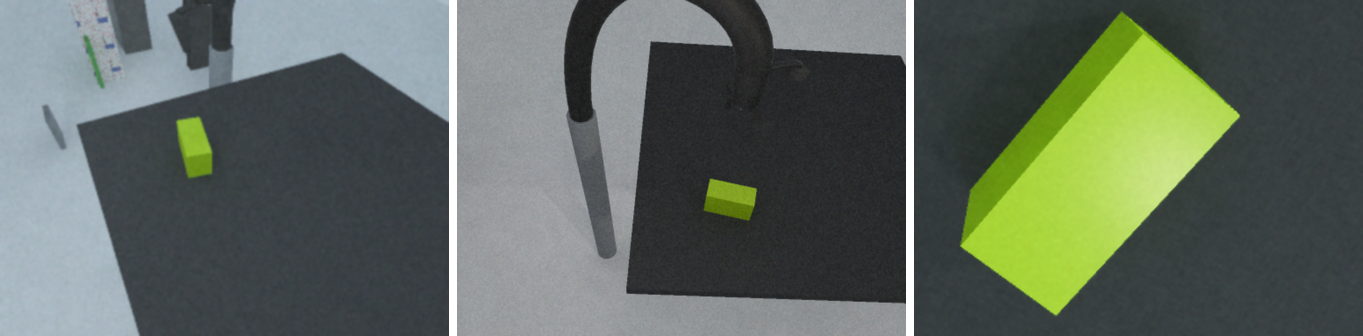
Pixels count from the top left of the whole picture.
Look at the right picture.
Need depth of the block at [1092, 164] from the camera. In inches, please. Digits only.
13.0
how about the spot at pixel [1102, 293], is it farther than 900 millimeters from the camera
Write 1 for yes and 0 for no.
0
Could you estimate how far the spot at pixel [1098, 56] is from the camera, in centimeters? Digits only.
35.7
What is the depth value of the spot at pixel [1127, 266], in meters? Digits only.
0.427
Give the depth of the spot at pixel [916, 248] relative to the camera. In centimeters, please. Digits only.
40.6
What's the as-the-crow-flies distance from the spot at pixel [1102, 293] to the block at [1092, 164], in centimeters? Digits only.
12.3
